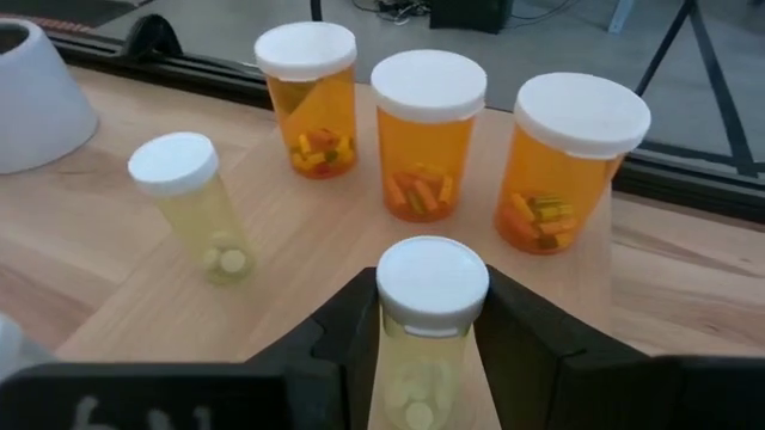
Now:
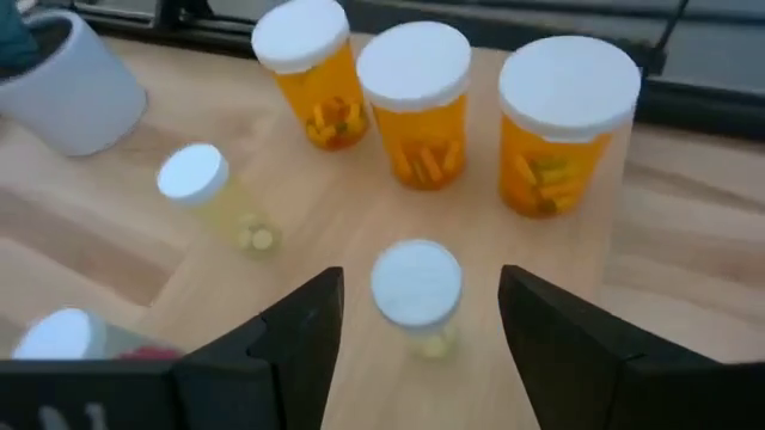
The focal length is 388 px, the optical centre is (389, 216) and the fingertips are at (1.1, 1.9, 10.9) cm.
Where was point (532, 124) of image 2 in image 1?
[553, 137]
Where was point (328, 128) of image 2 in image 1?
[316, 155]
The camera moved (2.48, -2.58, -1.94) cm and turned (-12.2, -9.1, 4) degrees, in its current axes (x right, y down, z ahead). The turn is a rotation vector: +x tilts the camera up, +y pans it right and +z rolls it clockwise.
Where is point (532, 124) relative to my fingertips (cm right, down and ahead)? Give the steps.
Match in image 1: (553, 137)
Lens distortion: small
Without the rotation = (553, 137) rotated by (12.2, 9.1, -4) degrees = (638, 18)
Parallax in x = 638 - 532 = 106 px
Pixels from centre = 638 - 389 = 249 px
Depth = (focal length × move right - pixels from centre × move ahead) / parallax = (388 × 2.48 - 249 × (-1.94)) / 106 = (962.24 - (-483.06)) / 106 = 1445.3 / 106 = 13.6 cm
Right of the camera = (x - centre x) × depth / focal length = (532 - 389) × 13.6 / 388 = 5.0 cm
Down from the camera = (y - centre y) × depth / focal length = (124 - 216) × 13.6 / 388 = -3.2 cm
Offset = (right, down, depth) - fingertips = (5.0, -3.2, 13.6) - (1.1, 1.9, 10.9) = (3.9, -5.1, 2.7) cm
Would the fingertips close on that exact spot? no
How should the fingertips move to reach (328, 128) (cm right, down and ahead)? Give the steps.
Match in image 1: (316, 155)
Lens distortion: small
Without the rotation = (316, 155) rotated by (12.2, 9.1, -4) degrees = (369, 71)
Parallax in y = 71 - 128 = -57 px
Pixels from centre = 71 - 216 = -145 px
Depth = (focal length × move down - pixels from centre × move ahead) / parallax = (388 × (-2.58) - (-145) × (-1.94)) / (-57) = (-1001.04 - 281.3) / (-57) = -1282.34 / (-57) = 22.5 cm
Right of the camera = (x - centre x) × depth / focal length = (328 - 389) × 22.5 / 388 = -3.5 cm
Down from the camera = (y - centre y) × depth / focal length = (128 - 216) × 22.5 / 388 = -5.1 cm
Offset = (right, down, depth) - fingertips = (-3.5, -5.1, 22.5) - (1.1, 1.9, 10.9) = (-4.6, -7.0, 11.6) cm
Would the fingertips close on that exact spot? no
